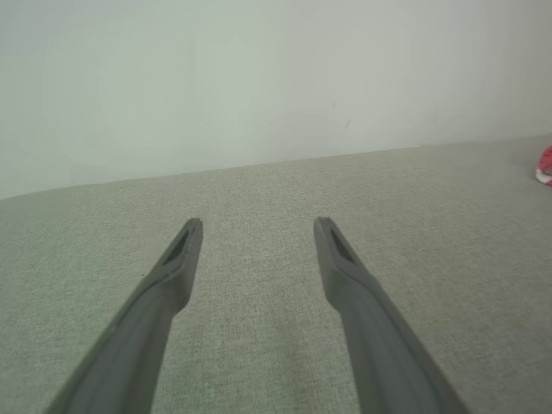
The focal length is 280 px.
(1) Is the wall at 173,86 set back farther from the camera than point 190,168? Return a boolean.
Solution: False
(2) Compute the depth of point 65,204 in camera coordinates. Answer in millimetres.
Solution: 302 mm.
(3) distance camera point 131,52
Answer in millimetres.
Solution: 419 mm.
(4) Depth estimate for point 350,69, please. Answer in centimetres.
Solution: 50.2 cm.
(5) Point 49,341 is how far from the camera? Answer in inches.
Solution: 6.1 in.
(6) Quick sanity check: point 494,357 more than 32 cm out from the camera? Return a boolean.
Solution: False
